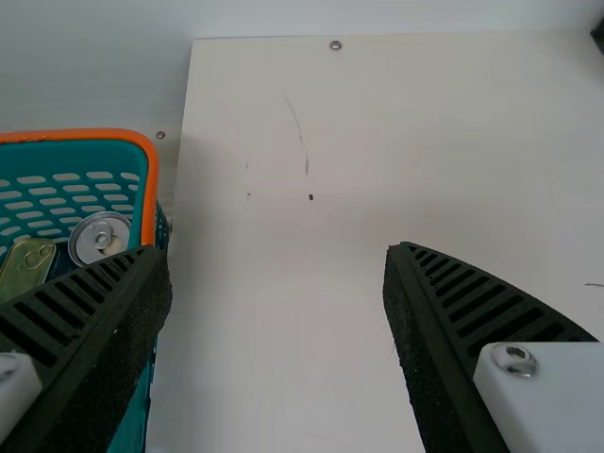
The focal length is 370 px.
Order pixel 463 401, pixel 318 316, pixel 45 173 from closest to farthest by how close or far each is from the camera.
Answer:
pixel 463 401 → pixel 318 316 → pixel 45 173

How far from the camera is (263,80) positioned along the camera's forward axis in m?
0.41

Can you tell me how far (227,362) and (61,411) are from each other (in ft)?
0.77

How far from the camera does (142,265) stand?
4.08 inches

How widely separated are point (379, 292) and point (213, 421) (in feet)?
0.53

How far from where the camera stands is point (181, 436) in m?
0.26

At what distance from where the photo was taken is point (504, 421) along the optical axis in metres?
0.06

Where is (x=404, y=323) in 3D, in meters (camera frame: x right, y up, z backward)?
(0.026, -0.026, -0.094)

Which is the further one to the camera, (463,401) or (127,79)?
(127,79)

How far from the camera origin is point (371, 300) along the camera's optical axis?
0.30 m

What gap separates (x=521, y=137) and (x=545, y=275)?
15.0 cm

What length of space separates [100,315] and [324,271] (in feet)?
0.79

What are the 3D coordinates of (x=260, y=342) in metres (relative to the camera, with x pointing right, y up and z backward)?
(-0.033, -0.095, -0.289)

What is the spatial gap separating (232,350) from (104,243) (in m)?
0.14

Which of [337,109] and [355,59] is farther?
[355,59]

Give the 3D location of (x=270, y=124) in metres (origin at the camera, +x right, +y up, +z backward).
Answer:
(-0.033, 0.101, -0.383)

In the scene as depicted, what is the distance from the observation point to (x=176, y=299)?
0.30 metres

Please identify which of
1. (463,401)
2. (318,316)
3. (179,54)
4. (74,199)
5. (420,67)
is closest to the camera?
(463,401)

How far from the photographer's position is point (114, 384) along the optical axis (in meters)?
0.08

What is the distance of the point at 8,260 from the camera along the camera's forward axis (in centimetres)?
41.3

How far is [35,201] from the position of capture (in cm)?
38.4

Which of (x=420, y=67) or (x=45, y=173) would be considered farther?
(x=420, y=67)

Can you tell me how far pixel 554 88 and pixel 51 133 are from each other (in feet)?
1.71
